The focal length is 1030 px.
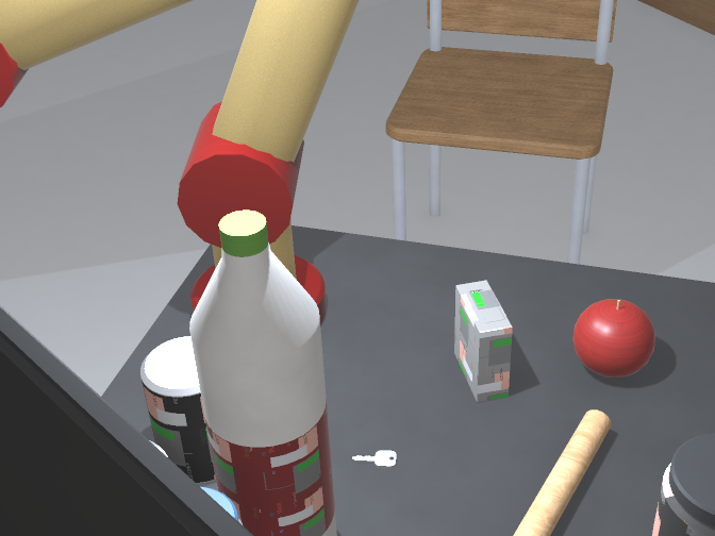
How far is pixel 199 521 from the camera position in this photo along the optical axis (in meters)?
0.282

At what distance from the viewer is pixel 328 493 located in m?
0.783

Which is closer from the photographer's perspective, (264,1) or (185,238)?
(264,1)

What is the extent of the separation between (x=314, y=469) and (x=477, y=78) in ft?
5.442

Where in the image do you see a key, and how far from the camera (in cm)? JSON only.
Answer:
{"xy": [379, 458], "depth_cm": 90.6}

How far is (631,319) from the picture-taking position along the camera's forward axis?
94.4 cm

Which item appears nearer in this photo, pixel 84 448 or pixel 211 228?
pixel 84 448

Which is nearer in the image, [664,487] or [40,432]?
[40,432]

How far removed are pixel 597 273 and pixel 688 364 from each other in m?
0.162

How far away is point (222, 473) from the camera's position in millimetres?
749

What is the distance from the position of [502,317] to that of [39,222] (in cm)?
204.4

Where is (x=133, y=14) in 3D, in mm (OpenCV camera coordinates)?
(-199, -226, 926)

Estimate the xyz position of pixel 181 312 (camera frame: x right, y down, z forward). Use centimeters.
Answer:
(-18.5, 4.6, 109.1)

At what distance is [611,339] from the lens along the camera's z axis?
938 mm

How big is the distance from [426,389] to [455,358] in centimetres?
5.3

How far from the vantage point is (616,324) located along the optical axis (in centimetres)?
94.1

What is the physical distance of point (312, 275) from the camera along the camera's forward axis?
1074 millimetres

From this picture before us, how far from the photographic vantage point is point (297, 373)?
0.688 meters
